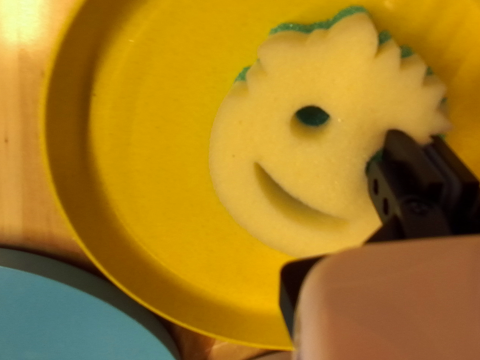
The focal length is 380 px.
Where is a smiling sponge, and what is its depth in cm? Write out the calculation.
Pixel: (336, 85)
Endpoints: (250, 233), (390, 36)
Apparent size = sqrt((390 - 250)^2 + (233 - 36)^2) = 242 px
True size ≈ 9.7 cm
Distance from the camera = focal length * true size / apparent size = 380 * 9.7 / 242 = 15.2 cm
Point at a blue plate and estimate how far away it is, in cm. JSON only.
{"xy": [8, 306], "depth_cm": 27.2}
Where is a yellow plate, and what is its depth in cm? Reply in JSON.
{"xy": [167, 31], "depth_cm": 17.0}
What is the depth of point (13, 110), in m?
0.196
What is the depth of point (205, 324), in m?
0.250
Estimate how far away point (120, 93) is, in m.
0.185
